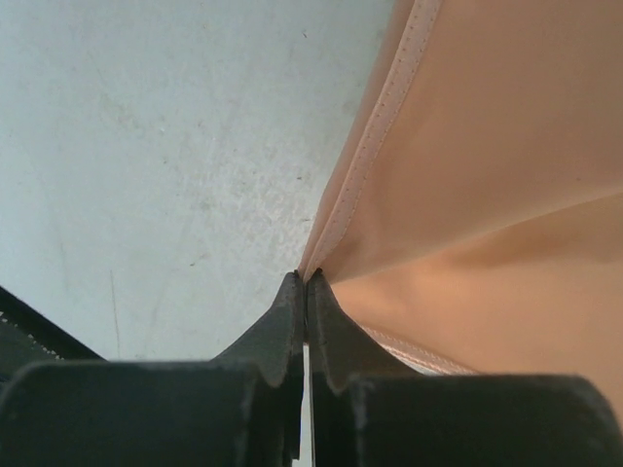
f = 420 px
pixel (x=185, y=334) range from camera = 25.1cm
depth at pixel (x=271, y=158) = 19.2cm
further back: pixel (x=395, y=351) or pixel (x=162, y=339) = pixel (x=162, y=339)
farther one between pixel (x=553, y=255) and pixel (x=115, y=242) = pixel (x=115, y=242)
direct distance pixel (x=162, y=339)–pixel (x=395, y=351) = 14.5cm
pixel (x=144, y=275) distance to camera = 24.5cm
